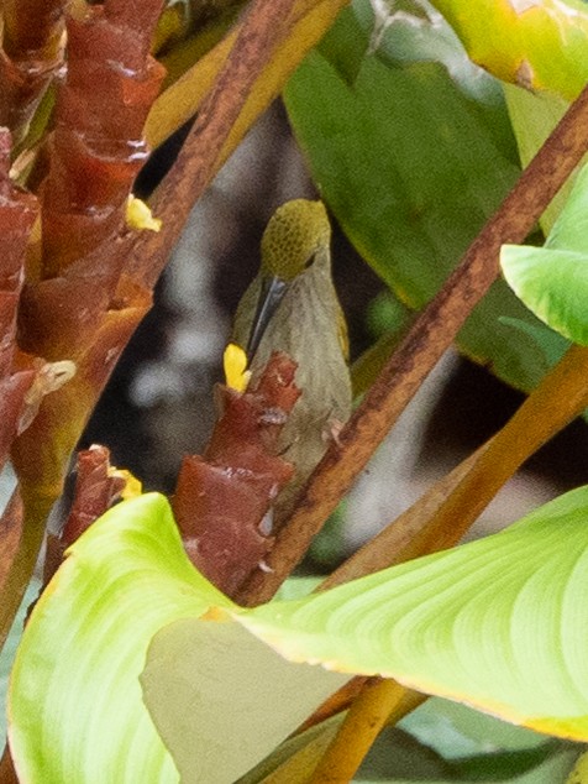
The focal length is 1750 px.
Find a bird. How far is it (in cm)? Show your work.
Pixel: (299, 333)
Opposite edges: (287, 518), (292, 202)
Apparent size = sqrt((292 - 287)**2 + (518 - 202)**2) = 316 px
Real size ~ 11.3 cm
Depth = focal length * real size / apparent size = 1750 * 11.3 / 316 = 62.6 cm
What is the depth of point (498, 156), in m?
0.494
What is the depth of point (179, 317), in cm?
64.8
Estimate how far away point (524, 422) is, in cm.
34.8
